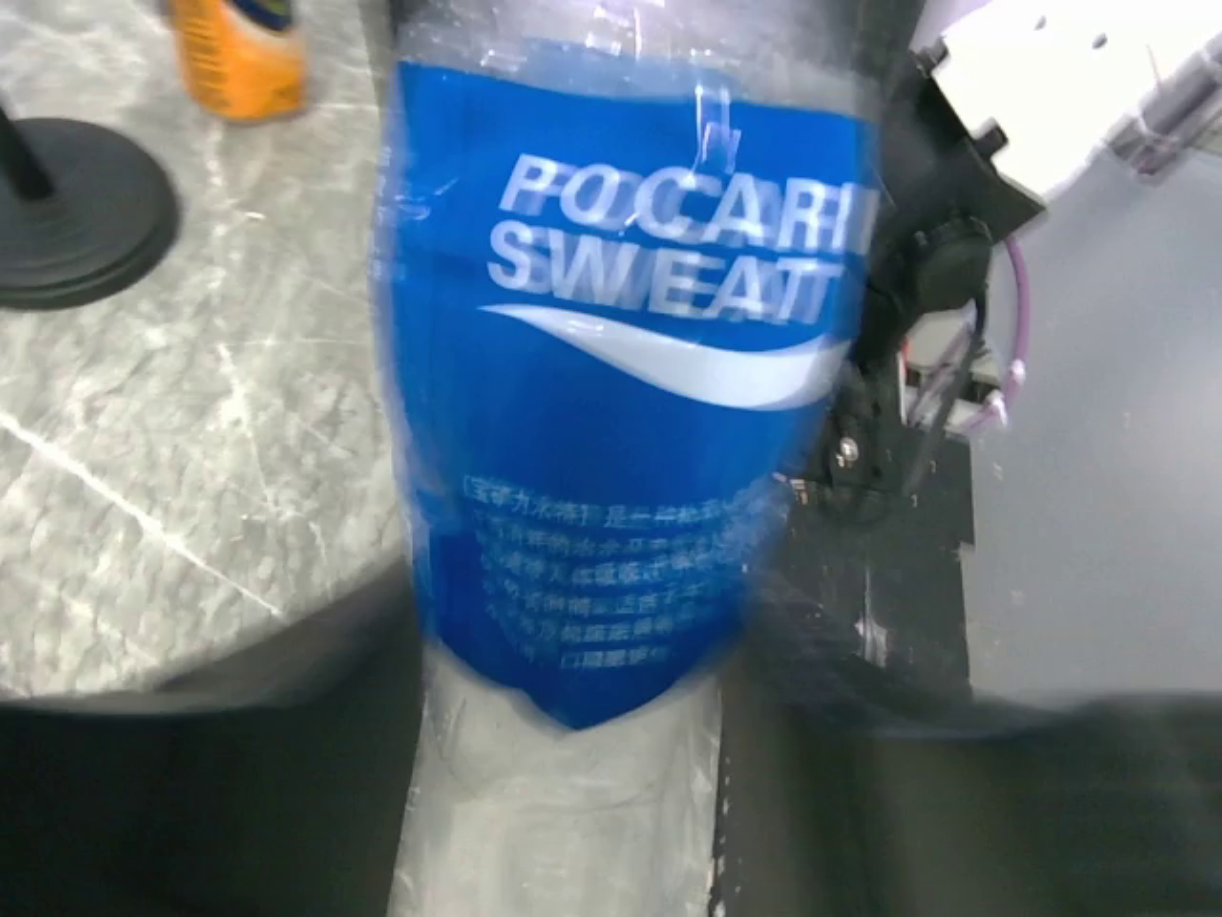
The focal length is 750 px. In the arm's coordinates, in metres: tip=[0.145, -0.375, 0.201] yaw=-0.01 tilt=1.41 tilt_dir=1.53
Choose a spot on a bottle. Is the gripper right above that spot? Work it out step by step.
Bottle: pixel (239, 46)
Going straight down, the gripper lands at: (578, 552)
Error right in the image ≈ -0.169 m
Error up in the image ≈ 0.313 m
Image right, in the arm's axes = (cos(yaw), sin(yaw)) = (cos(-0.01), sin(-0.01)) = (1.000, -0.010)
Image up, in the arm's axes = (-sin(yaw), cos(yaw)) = (0.010, 1.000)
Move = error right × image right + error up × image up = -0.169 × (1.000, -0.010) + 0.313 × (0.010, 1.000) = (-0.166, 0.315) m
Target = tip + move = (0.145, -0.375) + (-0.166, 0.315) = (-0.021, -0.060) m
Length of the move = √((-0.166)² + 0.315²) = 0.356 m
Lined up (within 0.02 m)? 0.356 ≥ 0.02, so no
